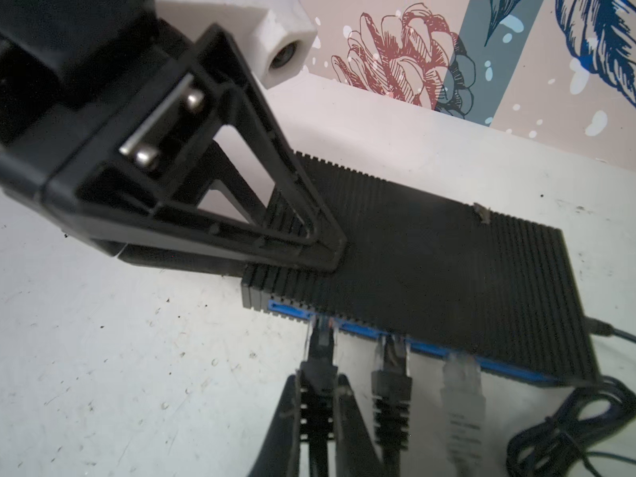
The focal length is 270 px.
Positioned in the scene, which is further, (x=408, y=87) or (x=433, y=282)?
(x=408, y=87)

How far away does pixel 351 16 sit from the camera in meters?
0.458

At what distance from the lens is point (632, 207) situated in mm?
263

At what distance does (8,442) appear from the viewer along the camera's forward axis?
130 millimetres

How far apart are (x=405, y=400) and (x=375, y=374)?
12 millimetres

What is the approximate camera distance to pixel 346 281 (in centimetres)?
10.9

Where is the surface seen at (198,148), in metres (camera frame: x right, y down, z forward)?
(-0.037, -0.026, 0.082)

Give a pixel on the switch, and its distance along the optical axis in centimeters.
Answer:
(433, 264), 12.3 centimeters

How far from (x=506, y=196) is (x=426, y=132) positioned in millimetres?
134

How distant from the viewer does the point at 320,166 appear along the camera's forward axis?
5.38 inches

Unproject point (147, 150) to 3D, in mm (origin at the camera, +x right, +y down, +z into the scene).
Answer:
(-44, -21, 69)

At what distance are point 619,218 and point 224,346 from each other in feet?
1.173

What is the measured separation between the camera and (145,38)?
0.080 metres

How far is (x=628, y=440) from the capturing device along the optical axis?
0.449 ft

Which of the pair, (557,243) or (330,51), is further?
(330,51)

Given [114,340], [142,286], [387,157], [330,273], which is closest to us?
[330,273]

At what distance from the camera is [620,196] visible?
0.275m

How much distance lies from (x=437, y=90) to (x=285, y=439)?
0.496 metres
